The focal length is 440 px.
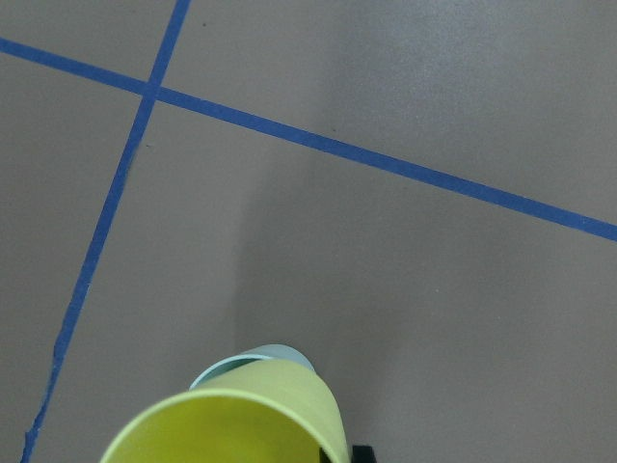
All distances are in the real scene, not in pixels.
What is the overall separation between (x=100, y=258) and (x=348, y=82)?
0.214 meters

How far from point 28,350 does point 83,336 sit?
1.65 inches

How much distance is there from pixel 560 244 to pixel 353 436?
0.188 m

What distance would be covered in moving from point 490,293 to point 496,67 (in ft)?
0.506

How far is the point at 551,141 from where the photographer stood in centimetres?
29.9

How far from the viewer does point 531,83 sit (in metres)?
0.302

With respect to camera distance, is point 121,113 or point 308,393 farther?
point 121,113

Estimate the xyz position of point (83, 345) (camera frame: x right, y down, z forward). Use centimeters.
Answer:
(-15.8, 8.2, 31.2)

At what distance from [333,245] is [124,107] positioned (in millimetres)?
179

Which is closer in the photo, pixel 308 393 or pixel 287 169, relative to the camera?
pixel 308 393

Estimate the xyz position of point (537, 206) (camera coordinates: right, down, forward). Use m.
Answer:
(0.153, -0.015, 0.297)

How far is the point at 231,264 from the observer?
309mm

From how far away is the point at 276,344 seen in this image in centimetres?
29.5

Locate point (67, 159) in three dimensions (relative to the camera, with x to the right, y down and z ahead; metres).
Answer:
(-0.174, -0.051, 0.321)

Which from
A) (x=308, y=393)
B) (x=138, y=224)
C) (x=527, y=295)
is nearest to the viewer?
(x=308, y=393)

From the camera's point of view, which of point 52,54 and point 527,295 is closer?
point 527,295

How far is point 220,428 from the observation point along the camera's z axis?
0.184m

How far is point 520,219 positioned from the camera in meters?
0.297

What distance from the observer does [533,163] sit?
299mm

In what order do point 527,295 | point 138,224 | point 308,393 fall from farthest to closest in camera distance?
point 138,224 > point 527,295 > point 308,393

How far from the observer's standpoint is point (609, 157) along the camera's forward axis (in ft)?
0.969

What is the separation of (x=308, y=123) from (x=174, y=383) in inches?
7.94

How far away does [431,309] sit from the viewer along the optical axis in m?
0.298
